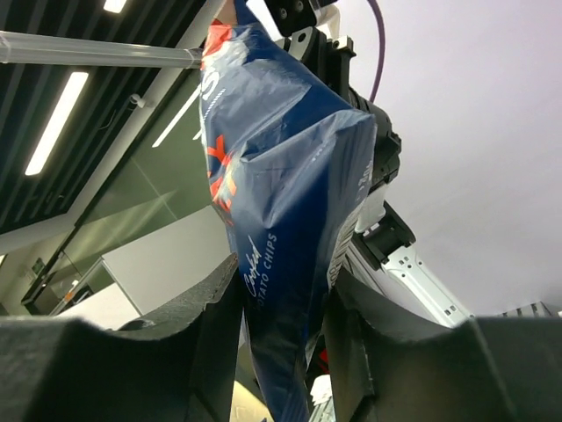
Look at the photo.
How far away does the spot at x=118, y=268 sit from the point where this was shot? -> Around 2.20 metres
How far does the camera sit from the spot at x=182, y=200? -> Around 3.22 metres
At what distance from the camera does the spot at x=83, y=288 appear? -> Around 3.46 metres
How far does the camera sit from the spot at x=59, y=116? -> Around 2.44 metres
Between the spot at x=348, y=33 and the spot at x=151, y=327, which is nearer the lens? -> The spot at x=151, y=327
